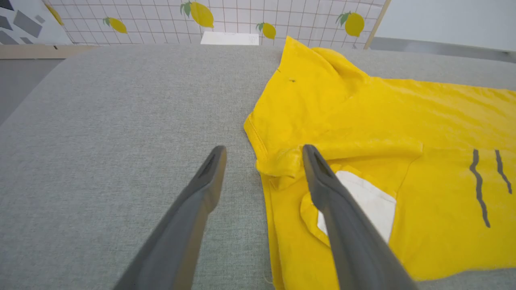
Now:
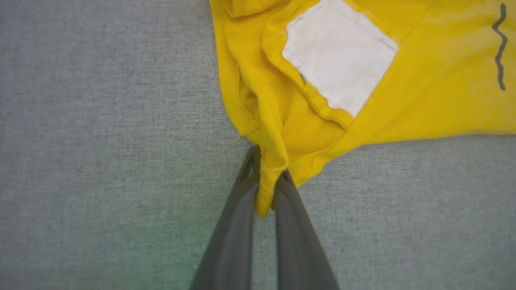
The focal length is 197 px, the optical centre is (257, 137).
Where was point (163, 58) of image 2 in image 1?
[230, 218]
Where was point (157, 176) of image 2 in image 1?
out of view
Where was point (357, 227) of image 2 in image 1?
out of view
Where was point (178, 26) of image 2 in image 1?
[239, 193]
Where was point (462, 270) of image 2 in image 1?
out of view
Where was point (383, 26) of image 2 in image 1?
[382, 187]
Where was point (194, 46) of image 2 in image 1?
[250, 208]
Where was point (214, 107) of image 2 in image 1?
[266, 259]
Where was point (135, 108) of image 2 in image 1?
[210, 260]
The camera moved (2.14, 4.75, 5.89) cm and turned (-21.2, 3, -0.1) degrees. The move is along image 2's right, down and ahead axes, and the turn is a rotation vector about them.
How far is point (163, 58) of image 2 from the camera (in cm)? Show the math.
In image 1: (230, 218)
Lens distortion: small
With the camera's turn undone = (230, 218) rotated by (21.2, -3, 0.1) degrees = (222, 141)
Shift in y = 141 - 58 = 83 px
Pixels from centre = 141 - 137 = 4 px
Depth = (focal length · move down - pixels from centre · move ahead) / shift = (197 · 4.75 - 4 · 5.89) / 83 = (935.75 - 23.56) / 83 = 912.19 / 83 = 11.0 cm
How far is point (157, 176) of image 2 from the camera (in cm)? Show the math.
In image 1: out of view, so can't triangulate
Depth by eye ≈ 9.6 cm
